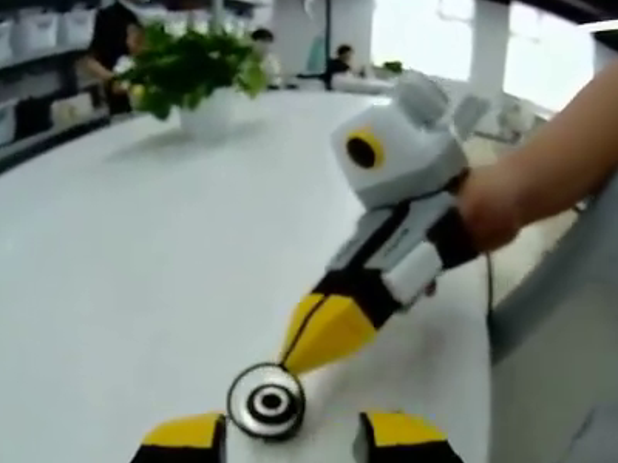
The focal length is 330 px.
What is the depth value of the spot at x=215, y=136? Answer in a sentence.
From the lens, the spot at x=215, y=136 is about 0.76 m away.
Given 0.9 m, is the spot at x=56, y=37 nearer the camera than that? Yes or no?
no
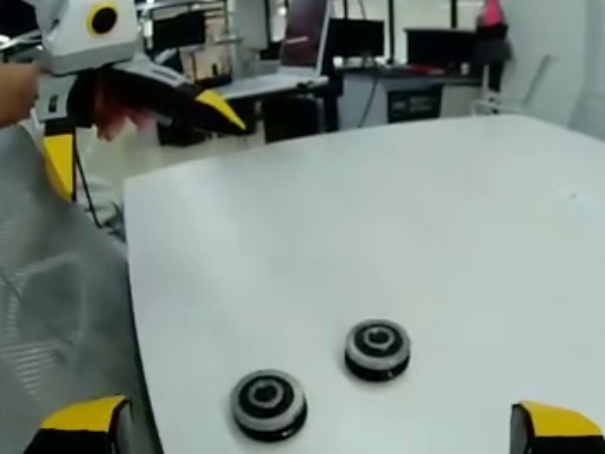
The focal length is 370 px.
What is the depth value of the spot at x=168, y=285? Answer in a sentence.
From the lens, the spot at x=168, y=285 is about 0.31 m away.
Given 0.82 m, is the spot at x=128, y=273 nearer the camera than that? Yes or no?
yes
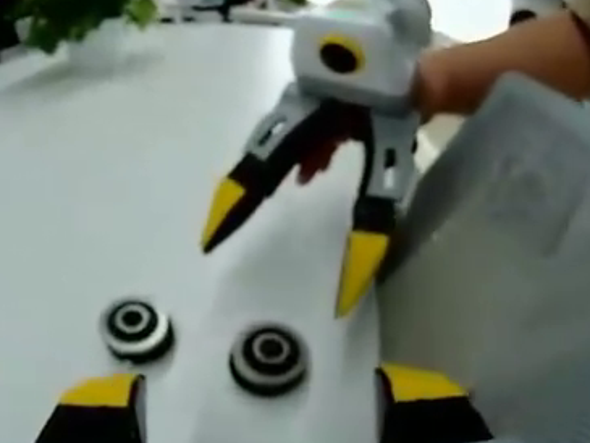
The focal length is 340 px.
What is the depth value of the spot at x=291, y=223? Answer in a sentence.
From the lens, the spot at x=291, y=223 is about 0.30 m away.
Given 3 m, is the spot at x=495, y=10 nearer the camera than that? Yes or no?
no
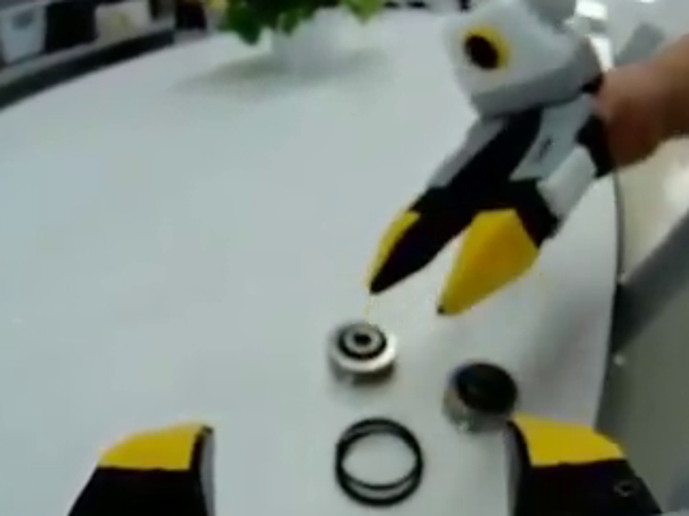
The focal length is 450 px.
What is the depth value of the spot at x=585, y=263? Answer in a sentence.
From the lens, the spot at x=585, y=263 is about 0.35 m away.
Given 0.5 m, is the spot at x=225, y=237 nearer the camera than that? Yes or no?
yes
